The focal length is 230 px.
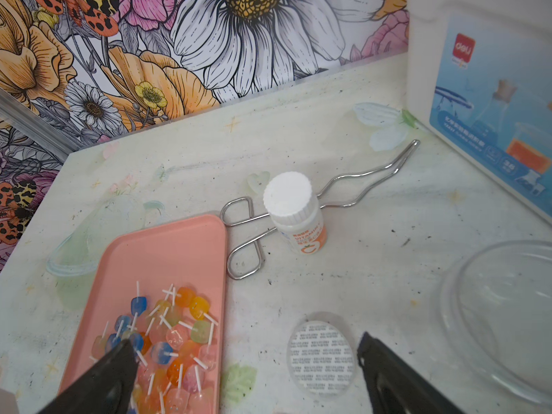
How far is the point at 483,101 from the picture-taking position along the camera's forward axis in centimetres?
19.5

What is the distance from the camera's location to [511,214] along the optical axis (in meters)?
0.22

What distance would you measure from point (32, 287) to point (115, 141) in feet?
1.08

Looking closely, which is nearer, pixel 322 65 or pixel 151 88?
pixel 322 65

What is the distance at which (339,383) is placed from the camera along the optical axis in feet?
0.61

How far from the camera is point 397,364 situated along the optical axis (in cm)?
7.7

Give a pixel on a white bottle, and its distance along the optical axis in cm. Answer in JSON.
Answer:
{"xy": [294, 211], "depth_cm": 18.5}

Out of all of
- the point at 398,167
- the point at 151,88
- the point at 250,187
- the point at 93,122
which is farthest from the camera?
the point at 93,122

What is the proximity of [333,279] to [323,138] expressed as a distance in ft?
0.58

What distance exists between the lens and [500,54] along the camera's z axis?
167mm

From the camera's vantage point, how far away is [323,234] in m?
0.24

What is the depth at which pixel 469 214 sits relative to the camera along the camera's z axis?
8.93 inches

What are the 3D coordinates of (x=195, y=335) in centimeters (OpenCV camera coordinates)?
(-8.8, 12.9, 23.5)

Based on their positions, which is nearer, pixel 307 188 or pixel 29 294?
pixel 307 188

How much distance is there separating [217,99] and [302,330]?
437mm

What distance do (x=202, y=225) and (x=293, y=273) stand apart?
0.465ft

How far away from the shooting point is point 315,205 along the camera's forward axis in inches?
7.71

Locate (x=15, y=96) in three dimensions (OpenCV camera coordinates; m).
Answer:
(-0.618, -0.245, 0.489)
